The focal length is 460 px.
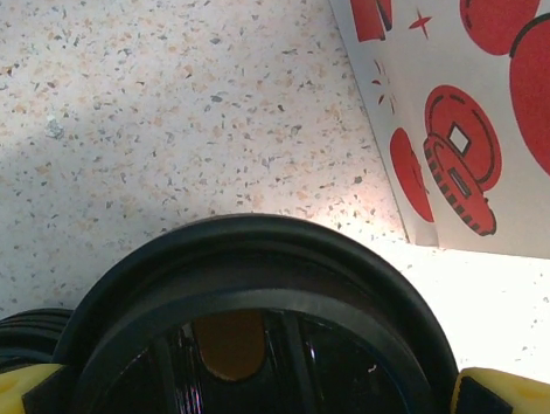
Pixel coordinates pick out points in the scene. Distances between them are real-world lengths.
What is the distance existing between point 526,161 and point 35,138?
0.187 metres

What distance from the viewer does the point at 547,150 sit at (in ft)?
0.362

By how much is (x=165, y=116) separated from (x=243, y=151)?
3.8cm

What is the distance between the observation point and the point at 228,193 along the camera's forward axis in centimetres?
20.5

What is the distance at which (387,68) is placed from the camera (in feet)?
0.594

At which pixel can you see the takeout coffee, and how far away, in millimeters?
[255, 375], 89 millimeters

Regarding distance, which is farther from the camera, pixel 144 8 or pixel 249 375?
pixel 144 8

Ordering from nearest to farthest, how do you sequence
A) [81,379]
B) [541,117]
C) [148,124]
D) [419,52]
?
[81,379] → [541,117] → [419,52] → [148,124]

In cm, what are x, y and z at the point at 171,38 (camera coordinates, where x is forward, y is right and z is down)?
(20.5, -4.7, -7.6)

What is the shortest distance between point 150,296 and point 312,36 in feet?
0.543

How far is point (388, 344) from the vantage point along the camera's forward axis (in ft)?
0.267

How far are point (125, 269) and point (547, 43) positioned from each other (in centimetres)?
9.9

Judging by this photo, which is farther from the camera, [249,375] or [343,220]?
[343,220]

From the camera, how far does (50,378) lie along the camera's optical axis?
8.2 centimetres

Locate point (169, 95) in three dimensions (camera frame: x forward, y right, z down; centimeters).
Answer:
(20.4, -4.7, -5.0)

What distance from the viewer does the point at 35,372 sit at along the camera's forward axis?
0.270 feet

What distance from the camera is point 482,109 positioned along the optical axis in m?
0.126

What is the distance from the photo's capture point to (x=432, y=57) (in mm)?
138
